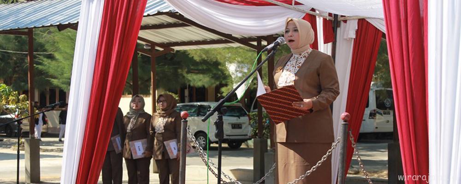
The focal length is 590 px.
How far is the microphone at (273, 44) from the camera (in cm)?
515.2
